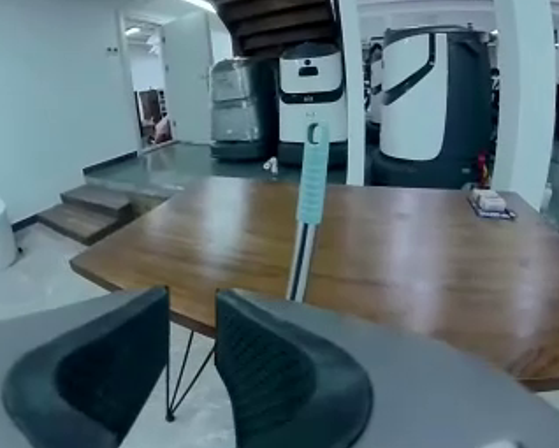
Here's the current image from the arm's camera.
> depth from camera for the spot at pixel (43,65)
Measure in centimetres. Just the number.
159.5
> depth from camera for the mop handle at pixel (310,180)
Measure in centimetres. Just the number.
26.0
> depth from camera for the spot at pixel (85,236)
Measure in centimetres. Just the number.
171.4
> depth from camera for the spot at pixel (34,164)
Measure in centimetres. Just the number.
181.2
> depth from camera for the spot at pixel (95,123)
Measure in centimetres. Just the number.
242.8
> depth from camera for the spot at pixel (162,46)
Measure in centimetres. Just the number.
323.5
